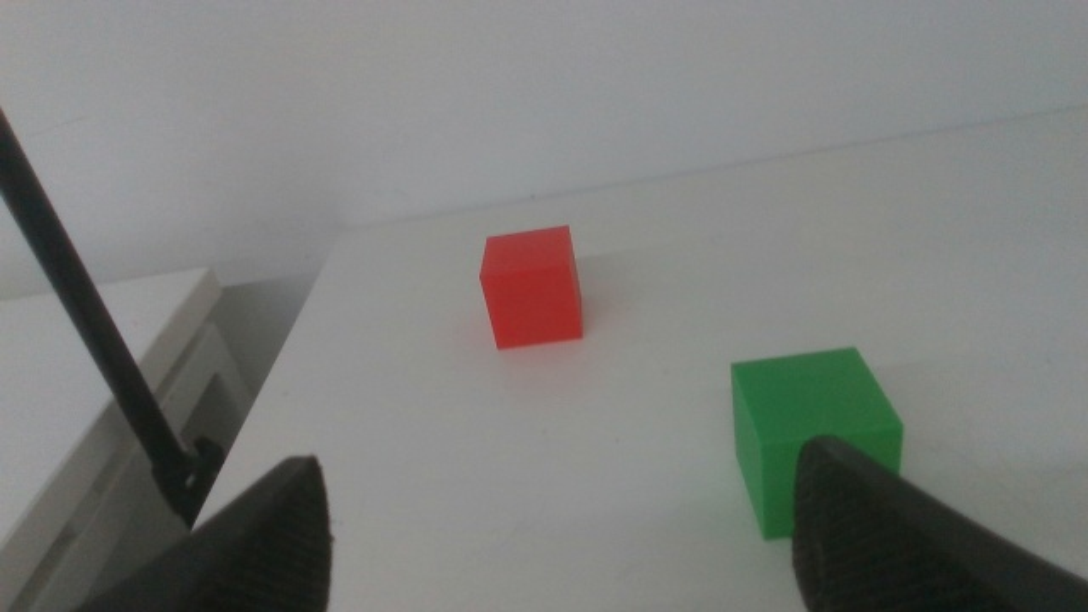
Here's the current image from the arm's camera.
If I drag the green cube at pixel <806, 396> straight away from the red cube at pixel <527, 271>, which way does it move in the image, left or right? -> right
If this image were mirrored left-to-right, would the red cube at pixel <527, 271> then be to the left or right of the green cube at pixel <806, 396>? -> right
